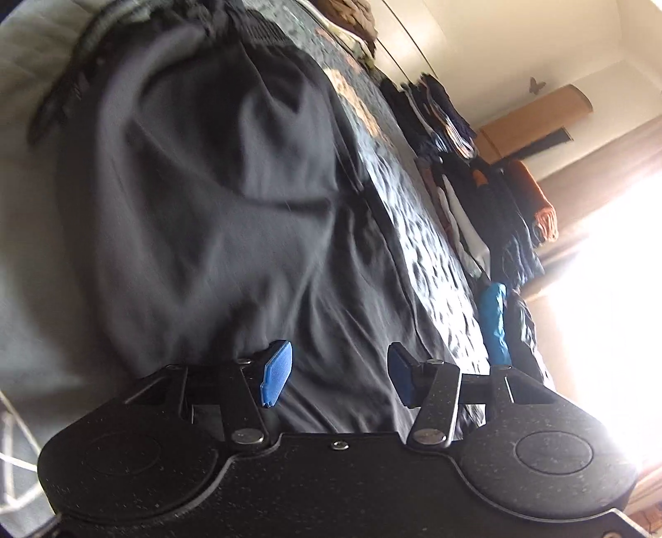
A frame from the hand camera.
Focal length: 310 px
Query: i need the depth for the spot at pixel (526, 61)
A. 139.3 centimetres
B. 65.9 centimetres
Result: A
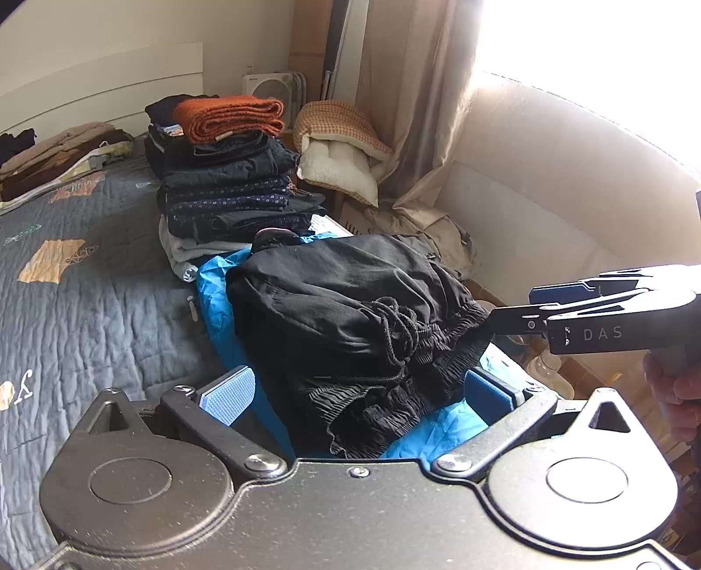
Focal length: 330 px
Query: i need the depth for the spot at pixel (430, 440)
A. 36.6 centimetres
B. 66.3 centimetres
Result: A
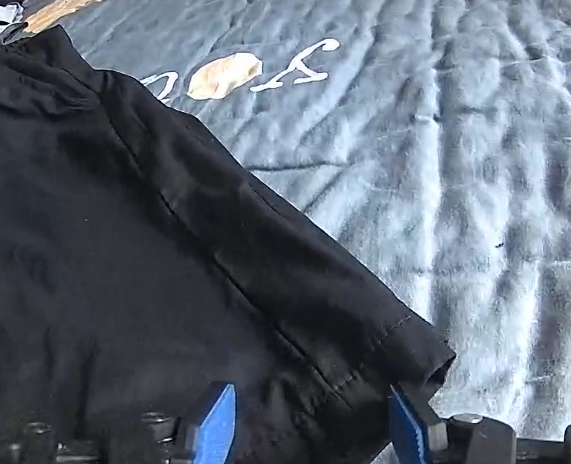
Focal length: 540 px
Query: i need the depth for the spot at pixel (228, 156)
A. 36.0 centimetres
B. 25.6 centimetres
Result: B
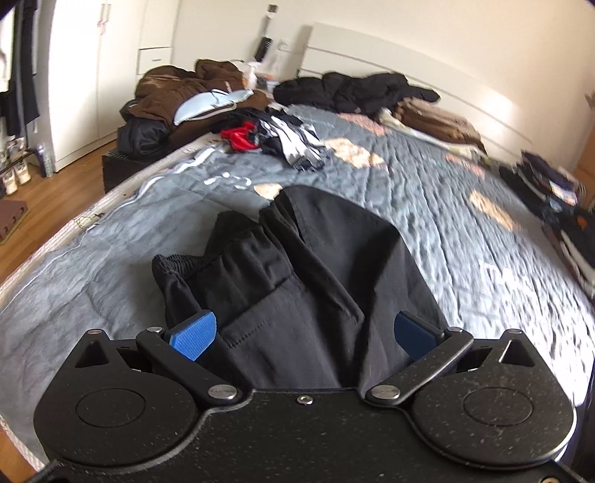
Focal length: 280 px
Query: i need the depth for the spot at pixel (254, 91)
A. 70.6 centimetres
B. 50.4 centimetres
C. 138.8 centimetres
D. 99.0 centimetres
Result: D
